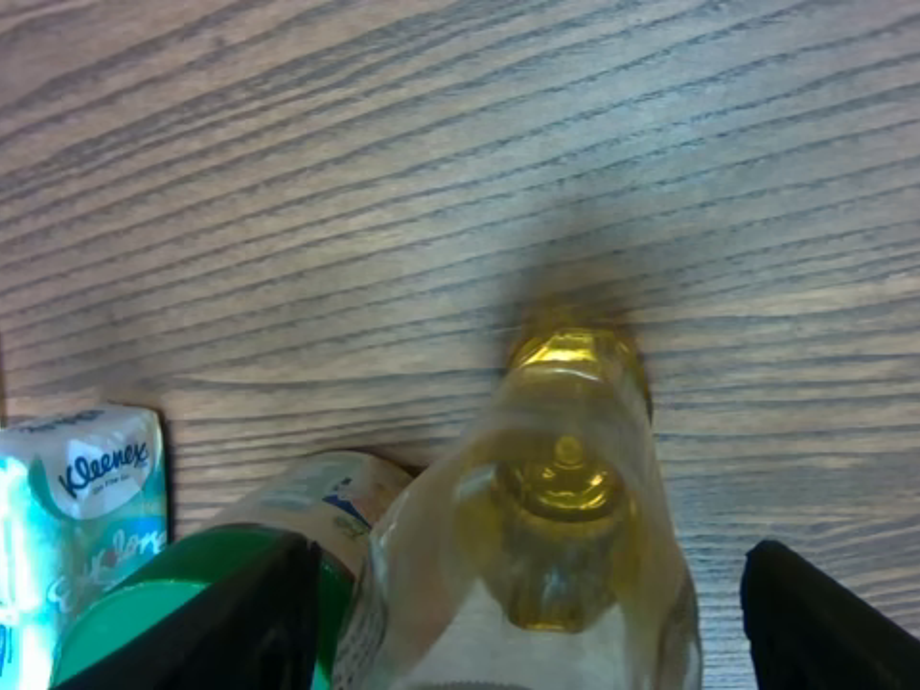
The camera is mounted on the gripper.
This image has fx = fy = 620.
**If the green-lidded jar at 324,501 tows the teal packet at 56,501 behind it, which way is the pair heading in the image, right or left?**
right

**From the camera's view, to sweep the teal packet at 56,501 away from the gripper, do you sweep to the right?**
no

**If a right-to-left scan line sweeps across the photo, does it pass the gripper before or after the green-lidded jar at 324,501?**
before

